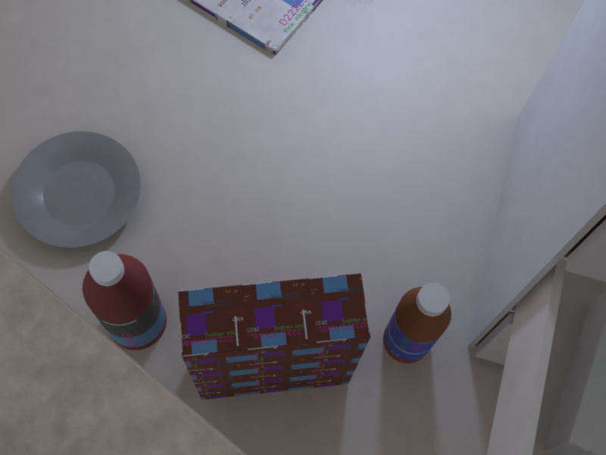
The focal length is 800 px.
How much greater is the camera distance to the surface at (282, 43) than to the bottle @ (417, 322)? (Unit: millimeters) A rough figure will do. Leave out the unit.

271

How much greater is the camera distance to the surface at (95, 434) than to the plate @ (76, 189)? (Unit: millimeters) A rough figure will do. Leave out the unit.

687

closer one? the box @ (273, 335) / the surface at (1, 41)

box @ (273, 335)

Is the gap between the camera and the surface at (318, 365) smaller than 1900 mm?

yes

